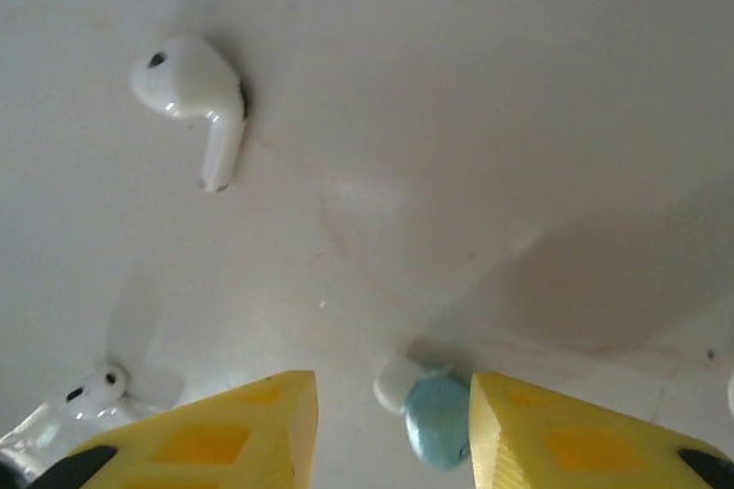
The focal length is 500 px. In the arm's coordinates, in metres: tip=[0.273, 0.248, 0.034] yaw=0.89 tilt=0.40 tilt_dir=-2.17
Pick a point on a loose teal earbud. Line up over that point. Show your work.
Loose teal earbud: at (438, 422)
Spot straight below the gripper: (429, 328)
Gap right in the picture ≈ 0.006 m
Gap up in the picture ≈ -0.016 m
Picture right, in the arm's axes = (cos(yaw), sin(yaw)) = (cos(0.89), sin(0.89)) = (0.629, 0.777)
Picture up, in the arm's axes = (-sin(yaw), cos(yaw)) = (-0.777, 0.629)
Move = gap right × picture right + gap up × picture up = 0.006 × (0.629, 0.777) + (-0.016) × (-0.777, 0.629) = (0.016, -0.005) m
Target = tip + move = (0.273, 0.248) + (0.016, -0.005) = (0.289, 0.243) m
Distance to move = √(0.016² + (-0.005)²) = 0.017 m
Lined up already (within 0.02 m)? 0.017 < 0.02, so yes
